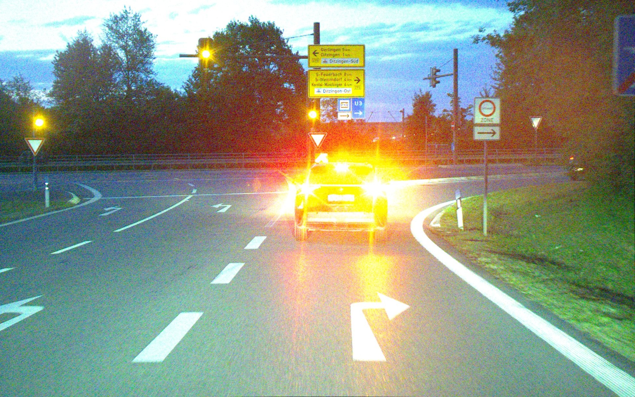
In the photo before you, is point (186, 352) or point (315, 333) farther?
point (315, 333)

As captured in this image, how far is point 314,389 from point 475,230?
19.1 m

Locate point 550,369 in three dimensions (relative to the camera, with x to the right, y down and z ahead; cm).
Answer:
(188, 138, 904)

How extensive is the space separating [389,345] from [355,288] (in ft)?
15.4

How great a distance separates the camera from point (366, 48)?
49635 mm

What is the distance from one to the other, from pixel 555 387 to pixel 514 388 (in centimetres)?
33

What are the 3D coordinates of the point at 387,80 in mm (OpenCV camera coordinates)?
(3190, -4992, 49864)

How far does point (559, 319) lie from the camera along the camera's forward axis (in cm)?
1211

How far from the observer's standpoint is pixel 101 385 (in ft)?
27.4

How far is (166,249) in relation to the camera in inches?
850

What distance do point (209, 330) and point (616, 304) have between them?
5571 mm

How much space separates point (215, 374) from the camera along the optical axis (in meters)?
8.66

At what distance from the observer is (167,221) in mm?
30562

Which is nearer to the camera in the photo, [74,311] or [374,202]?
[74,311]

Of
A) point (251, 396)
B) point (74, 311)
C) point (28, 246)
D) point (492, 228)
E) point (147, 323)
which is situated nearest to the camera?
point (251, 396)

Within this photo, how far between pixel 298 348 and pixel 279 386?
186 centimetres

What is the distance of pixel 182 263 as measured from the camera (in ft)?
60.6

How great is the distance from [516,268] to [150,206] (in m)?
21.2

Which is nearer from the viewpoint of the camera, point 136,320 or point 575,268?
point 136,320

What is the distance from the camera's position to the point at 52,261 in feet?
65.3

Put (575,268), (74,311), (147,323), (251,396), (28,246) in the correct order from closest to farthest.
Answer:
(251,396) < (147,323) < (74,311) < (575,268) < (28,246)

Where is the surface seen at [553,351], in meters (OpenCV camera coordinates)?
(2.08, 1.37, 9.92)

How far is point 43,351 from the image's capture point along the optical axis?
393 inches
